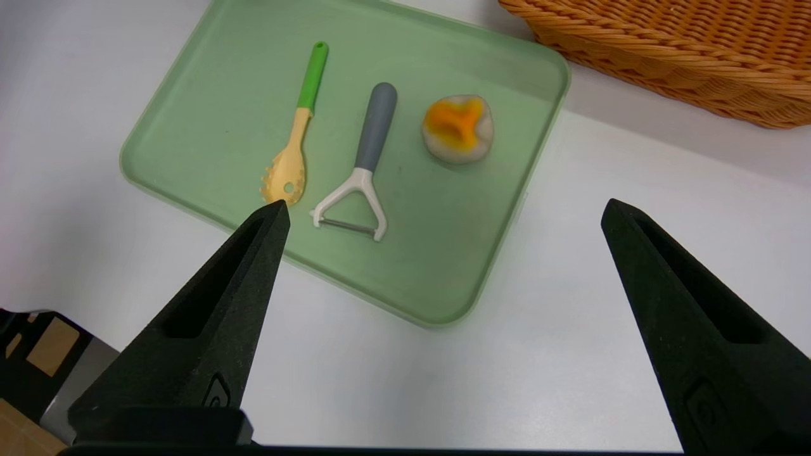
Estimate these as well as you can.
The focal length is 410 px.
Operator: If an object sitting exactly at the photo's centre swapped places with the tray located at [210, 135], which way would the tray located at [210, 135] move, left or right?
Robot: right
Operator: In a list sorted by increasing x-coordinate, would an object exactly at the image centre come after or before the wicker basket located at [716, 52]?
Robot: before
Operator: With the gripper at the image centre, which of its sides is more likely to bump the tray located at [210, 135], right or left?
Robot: left
